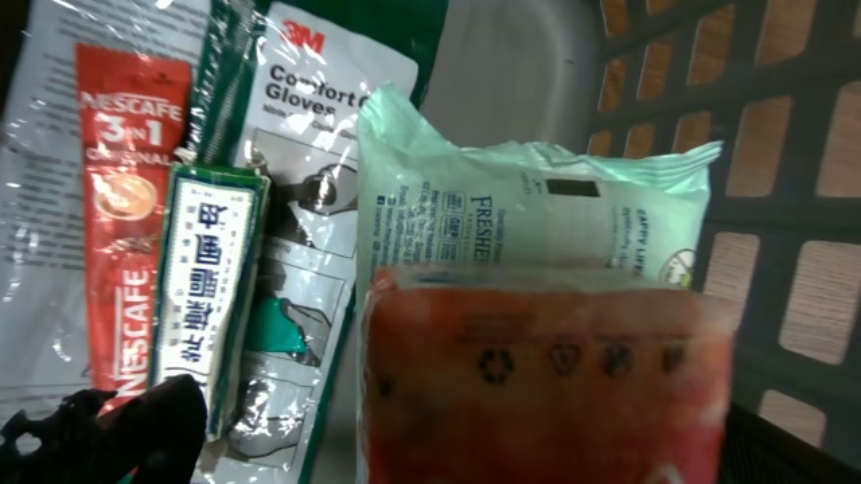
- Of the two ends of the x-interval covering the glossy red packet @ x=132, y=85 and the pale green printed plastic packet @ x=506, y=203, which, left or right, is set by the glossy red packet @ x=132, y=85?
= left
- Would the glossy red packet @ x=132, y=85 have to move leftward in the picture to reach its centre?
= no
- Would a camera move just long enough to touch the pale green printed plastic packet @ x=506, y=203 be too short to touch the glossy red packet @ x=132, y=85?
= yes
